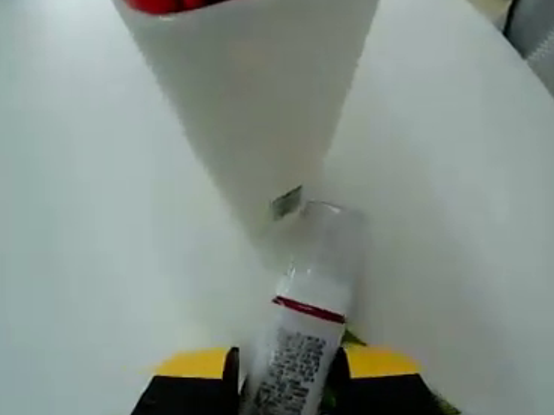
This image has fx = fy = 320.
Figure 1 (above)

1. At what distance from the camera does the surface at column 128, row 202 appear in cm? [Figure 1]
around 14.7 centimetres
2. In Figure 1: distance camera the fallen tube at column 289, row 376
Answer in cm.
around 9.9 centimetres
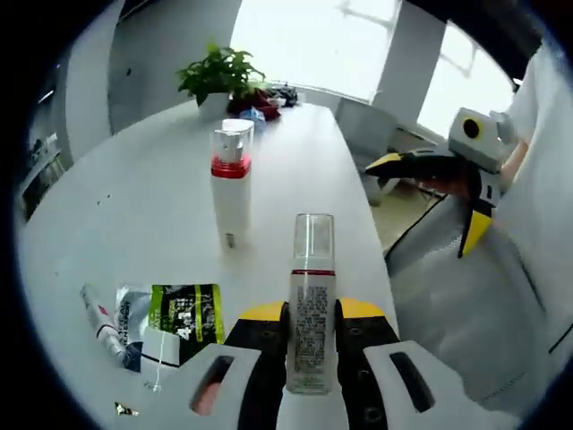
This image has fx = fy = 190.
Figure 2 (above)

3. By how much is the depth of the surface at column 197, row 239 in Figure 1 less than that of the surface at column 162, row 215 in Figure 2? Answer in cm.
11.6 centimetres
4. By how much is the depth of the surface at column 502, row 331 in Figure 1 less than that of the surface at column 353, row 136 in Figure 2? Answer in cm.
117.5 centimetres
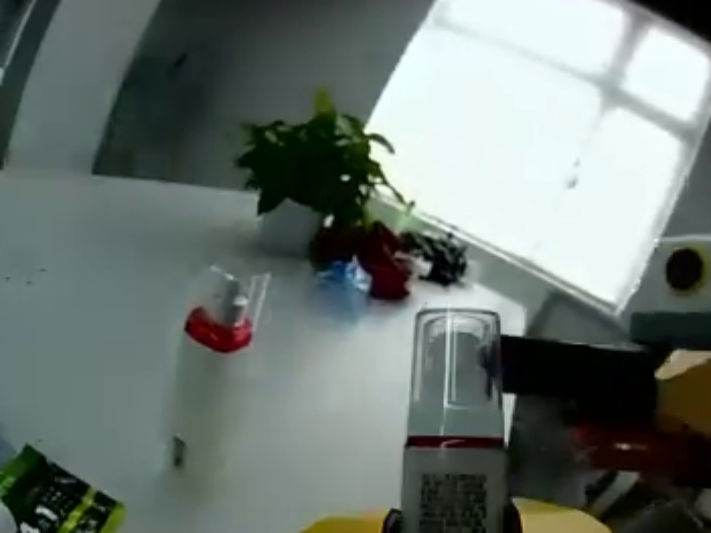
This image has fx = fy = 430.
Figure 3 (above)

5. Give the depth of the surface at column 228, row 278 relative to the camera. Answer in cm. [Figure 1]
around 13.8 centimetres
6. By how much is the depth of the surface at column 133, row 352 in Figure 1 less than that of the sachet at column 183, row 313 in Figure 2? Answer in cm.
3.6 centimetres
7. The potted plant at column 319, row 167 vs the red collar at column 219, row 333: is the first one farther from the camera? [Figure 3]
yes
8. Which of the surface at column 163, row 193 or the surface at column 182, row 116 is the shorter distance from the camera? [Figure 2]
the surface at column 163, row 193
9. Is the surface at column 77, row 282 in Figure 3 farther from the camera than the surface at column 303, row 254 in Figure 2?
yes
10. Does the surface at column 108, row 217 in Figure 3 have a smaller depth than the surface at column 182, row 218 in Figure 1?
no
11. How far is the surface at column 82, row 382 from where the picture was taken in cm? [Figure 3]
around 32.2 centimetres
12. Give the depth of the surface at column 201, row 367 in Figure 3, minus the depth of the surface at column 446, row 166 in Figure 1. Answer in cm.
9.1 centimetres
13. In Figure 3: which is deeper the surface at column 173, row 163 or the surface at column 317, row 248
the surface at column 173, row 163
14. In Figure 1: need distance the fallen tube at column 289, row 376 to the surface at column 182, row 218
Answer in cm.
around 8.5 centimetres
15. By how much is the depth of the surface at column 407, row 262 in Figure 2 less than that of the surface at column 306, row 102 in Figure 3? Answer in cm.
216.9 centimetres
